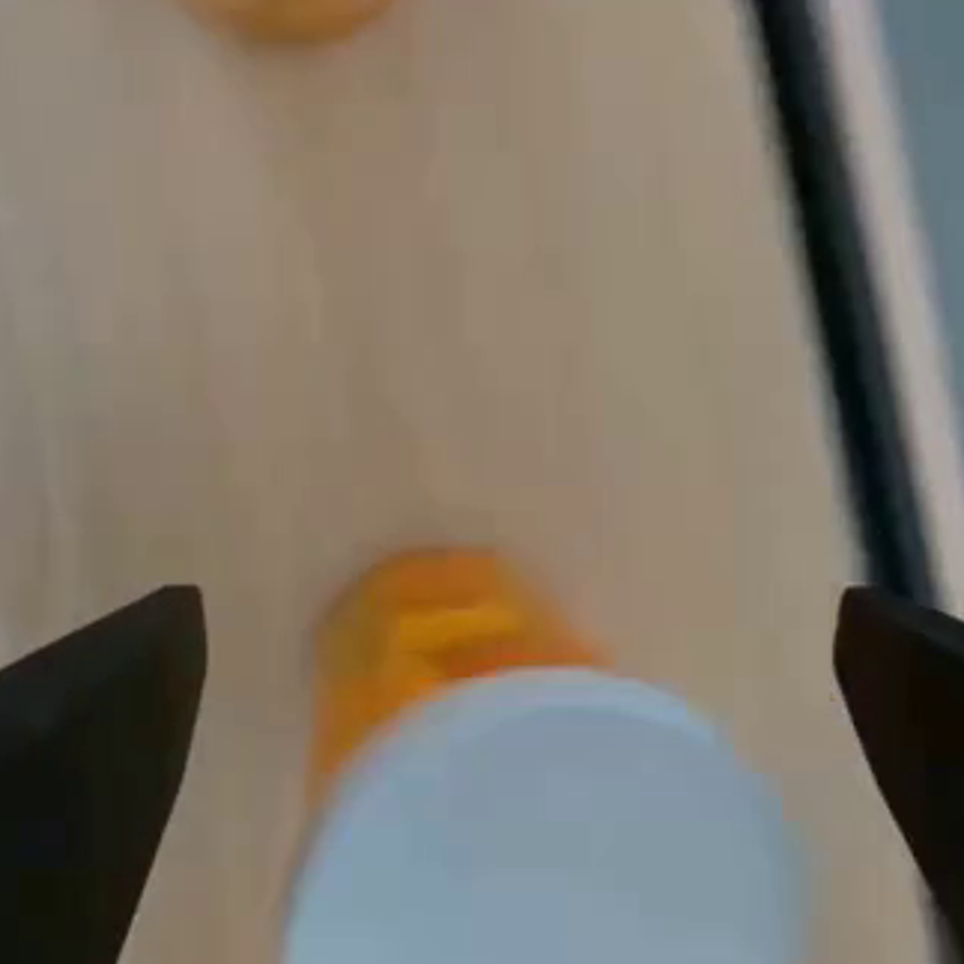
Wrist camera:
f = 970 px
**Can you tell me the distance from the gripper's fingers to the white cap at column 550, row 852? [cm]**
approx 3.1 cm

